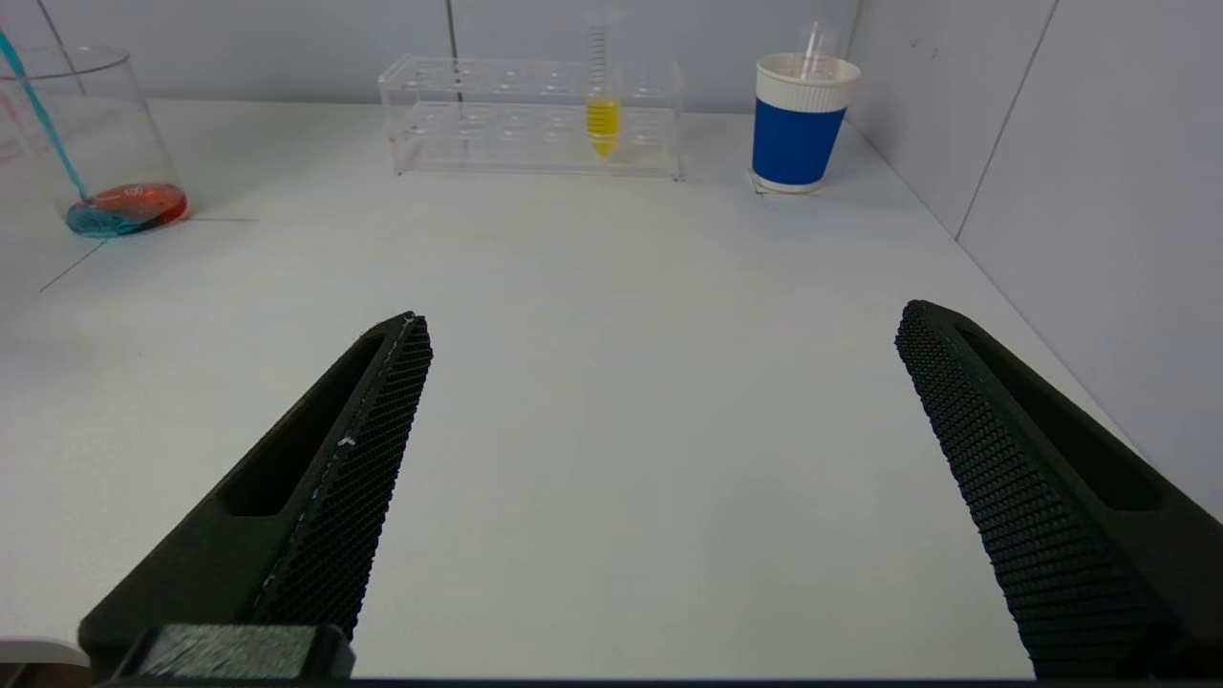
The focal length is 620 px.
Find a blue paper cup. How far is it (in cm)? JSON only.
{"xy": [800, 106], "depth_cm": 45.3}
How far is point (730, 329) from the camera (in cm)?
35.7
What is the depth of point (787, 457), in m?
0.281
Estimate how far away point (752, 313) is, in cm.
36.9
